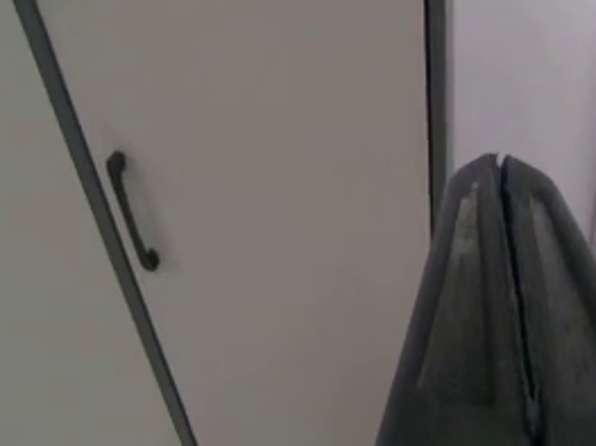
* **the spot at column 560, row 55/the spot at column 186, row 232 closer to camera:** The spot at column 186, row 232.
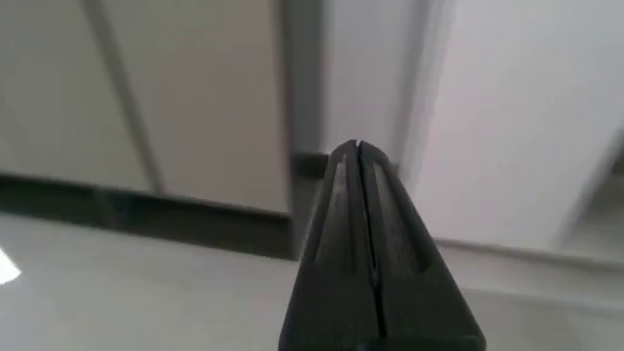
* **the spot at column 299, row 184/the spot at column 53, row 25 closer to camera:** The spot at column 53, row 25.
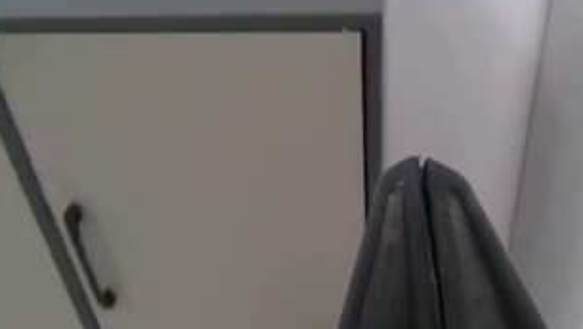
* **the spot at column 276, row 167/the spot at column 413, row 92 closer to camera:** The spot at column 276, row 167.
